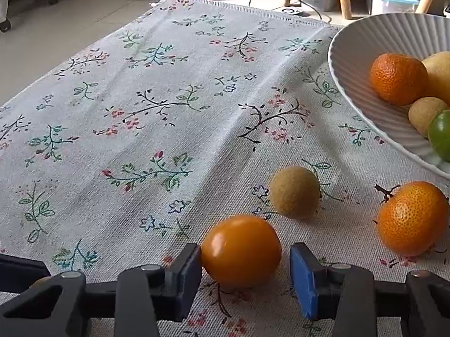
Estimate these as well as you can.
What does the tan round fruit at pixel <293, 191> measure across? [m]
0.027 metres

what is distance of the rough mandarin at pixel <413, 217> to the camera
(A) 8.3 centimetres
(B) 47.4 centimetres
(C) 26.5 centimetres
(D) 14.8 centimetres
D

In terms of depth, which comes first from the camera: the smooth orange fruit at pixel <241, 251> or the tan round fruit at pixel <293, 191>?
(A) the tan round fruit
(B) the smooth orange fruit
B

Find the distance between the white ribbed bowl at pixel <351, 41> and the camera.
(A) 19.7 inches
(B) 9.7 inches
B

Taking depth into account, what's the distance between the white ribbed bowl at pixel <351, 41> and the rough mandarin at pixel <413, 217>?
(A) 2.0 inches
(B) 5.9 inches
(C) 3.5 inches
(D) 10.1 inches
B

